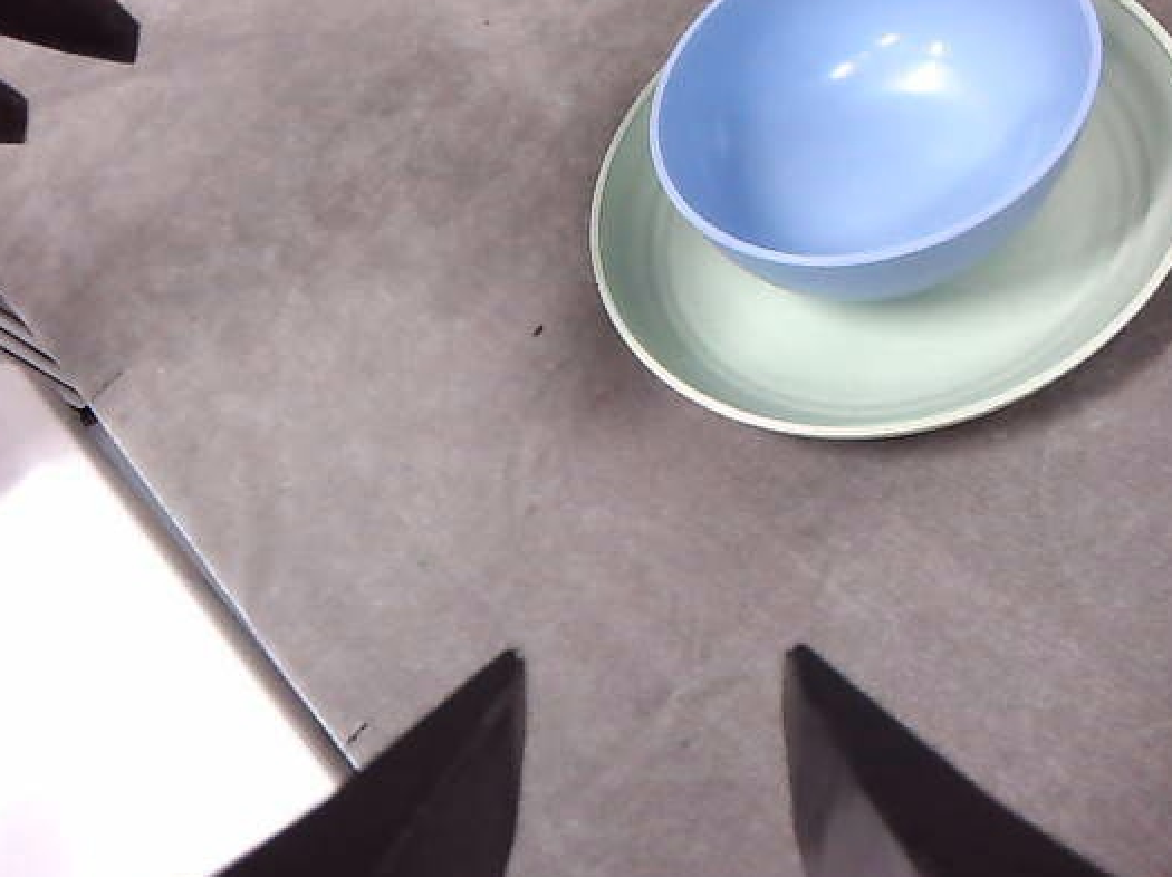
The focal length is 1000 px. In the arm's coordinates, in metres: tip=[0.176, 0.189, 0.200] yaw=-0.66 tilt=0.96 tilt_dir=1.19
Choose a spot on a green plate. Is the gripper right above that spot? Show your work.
Green plate: at (811, 367)
Where the gripper would land: (894, 875)
Offset right in the picture ≈ -0.008 m
Offset up in the picture ≈ 0.155 m
Picture right, in the arm's axes = (cos(yaw), sin(yaw)) = (cos(-0.66), sin(-0.66)) = (0.790, -0.613)
Picture up, in the arm's axes = (-sin(yaw), cos(yaw)) = (0.613, 0.790)
Move = offset right × picture right + offset up × picture up = -0.008 × (0.790, -0.613) + 0.155 × (0.613, 0.790) = (0.089, 0.127) m
Goal = tip + move = (0.176, 0.189) + (0.089, 0.127) = (0.265, 0.316) m
Distance to move = √(0.089² + 0.127²) = 0.155 m
Lined up (within 0.02 m)? 0.155 ≥ 0.02, so no
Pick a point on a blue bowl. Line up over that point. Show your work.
Blue bowl: at (878, 99)
Where the gripper would land: (894, 875)
Offset right in the picture ≈ 0.027 m
Offset up in the picture ≈ 0.250 m
Picture right, in the arm's axes = (cos(yaw), sin(yaw)) = (cos(-0.66), sin(-0.66)) = (0.790, -0.613)
Picture up, in the arm's axes = (-sin(yaw), cos(yaw)) = (0.613, 0.790)
Move = offset right × picture right + offset up × picture up = 0.027 × (0.790, -0.613) + 0.250 × (0.613, 0.790) = (0.175, 0.181) m
Goal = tip + move = (0.176, 0.189) + (0.175, 0.181) = (0.351, 0.370) m
Distance to move = √(0.175² + 0.181²) = 0.252 m
Already lined up (within 0.02 m)? 0.252 ≥ 0.02, so no
